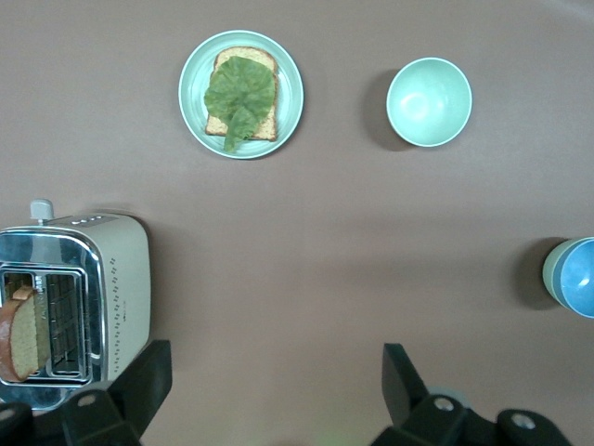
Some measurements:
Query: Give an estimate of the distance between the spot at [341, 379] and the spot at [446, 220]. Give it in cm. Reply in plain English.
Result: 36 centimetres or so.
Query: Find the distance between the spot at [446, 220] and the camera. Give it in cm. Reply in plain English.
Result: Depth: 64 centimetres.
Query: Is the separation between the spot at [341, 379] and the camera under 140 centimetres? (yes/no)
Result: yes
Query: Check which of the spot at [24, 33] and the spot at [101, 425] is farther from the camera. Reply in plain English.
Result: The spot at [24, 33] lies farther out.
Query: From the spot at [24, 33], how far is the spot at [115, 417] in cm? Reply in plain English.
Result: Around 72 centimetres, point to point.
